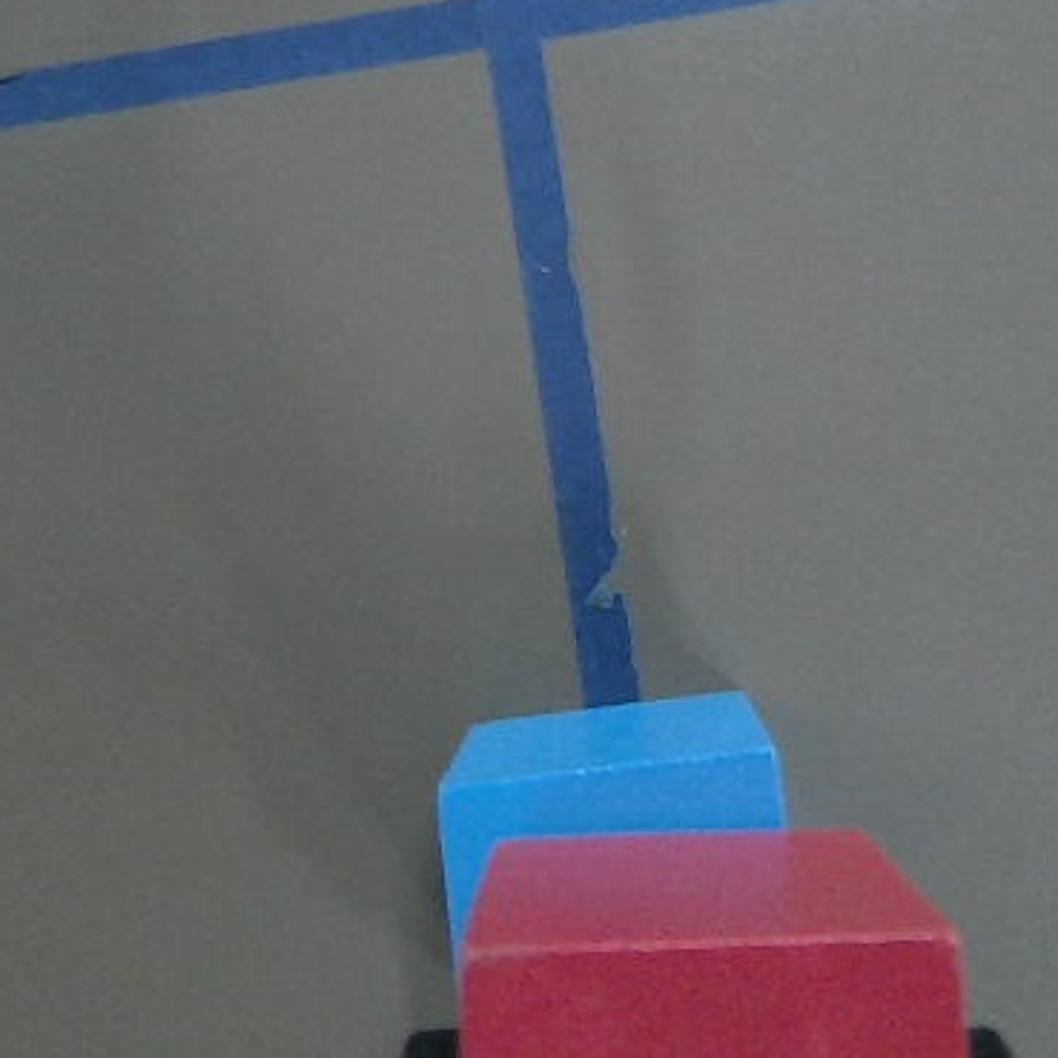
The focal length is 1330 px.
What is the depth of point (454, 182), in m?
0.241
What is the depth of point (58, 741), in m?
0.237
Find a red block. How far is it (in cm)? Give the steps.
Pixel: (772, 941)
Endpoints: (465, 943), (959, 943)
Span in pixels = 959 - 465 = 494 px
Real span ≈ 5.2 cm
Distance = focal length × real span / span in pixels = 1330 × 5.2 / 494 = 14.0 cm
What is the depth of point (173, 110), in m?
0.243
